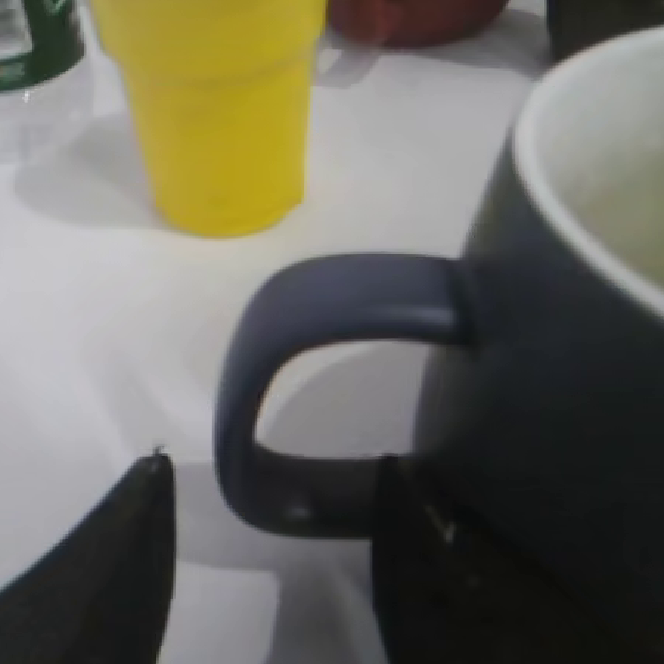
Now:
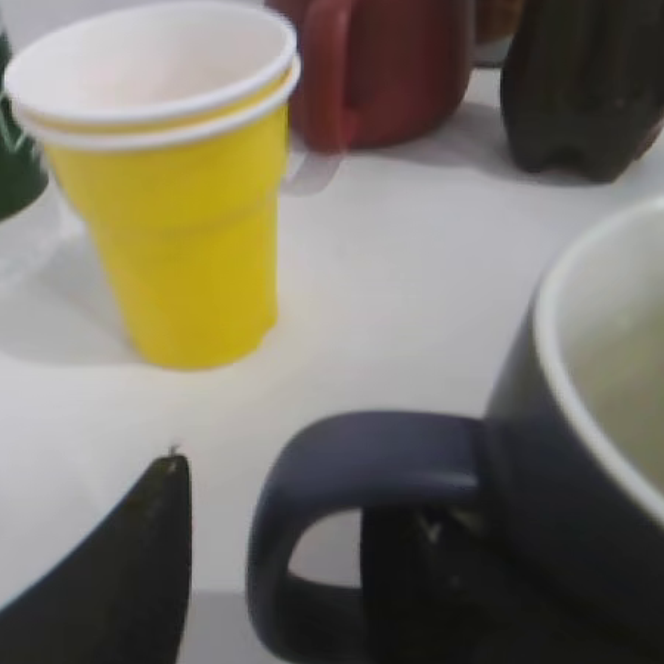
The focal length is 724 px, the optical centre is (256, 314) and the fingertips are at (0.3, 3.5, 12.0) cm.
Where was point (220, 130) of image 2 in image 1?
out of view
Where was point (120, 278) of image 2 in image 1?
[151, 133]
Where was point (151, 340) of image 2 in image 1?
[175, 202]
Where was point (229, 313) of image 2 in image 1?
[256, 179]
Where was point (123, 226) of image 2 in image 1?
[156, 71]
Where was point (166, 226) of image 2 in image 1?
[198, 73]
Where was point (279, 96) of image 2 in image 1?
out of view
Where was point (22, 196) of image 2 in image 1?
[60, 62]
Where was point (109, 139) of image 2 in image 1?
out of view
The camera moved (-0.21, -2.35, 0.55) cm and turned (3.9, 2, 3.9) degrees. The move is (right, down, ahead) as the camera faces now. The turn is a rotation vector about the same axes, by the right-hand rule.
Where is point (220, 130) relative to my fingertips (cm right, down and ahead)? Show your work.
In image 1: out of view, so can't triangulate
Depth: about 15.5 cm
Right of the camera = (x - centre x) * depth / focal length = (220 - 256) * 15.5 / 724 = -0.8 cm
Down from the camera = (y - centre y) * depth / focal length = (130 - 314) * 15.5 / 724 = -3.9 cm
Offset = (right, down, depth) - fingertips = (-0.8, -3.9, 15.5) - (0.3, 3.5, 12.0) = (-1.1, -7.4, 3.5) cm
Between the fingers? no
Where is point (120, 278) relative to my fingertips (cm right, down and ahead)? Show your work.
In image 1: (151, 133)
Lens distortion: small
With the camera's turn undone = (151, 133) rotated by (-3.9, -2, -3.9) degrees = (116, 192)
Shift in y = 192 - 278 = -86 px
Pixels from centre = 192 - 314 = -122 px
Depth = (focal length * move down - pixels from centre * move ahead) / shift = (724 * (-2.35) - (-122) * 0.55) / (-86) = (-1701.4 - (-67.1)) / (-86) = -1634.3 / (-86) = 19.0 cm
Right of the camera = (x - centre x) * depth / focal length = (120 - 256) * 19.0 / 724 = -3.6 cm
Down from the camera = (y - centre y) * depth / focal length = (278 - 314) * 19.0 / 724 = -0.9 cm
Offset = (right, down, depth) - fingertips = (-3.6, -0.9, 19.0) - (0.3, 3.5, 12.0) = (-3.9, -4.4, 7.0) cm
Between the fingers? no
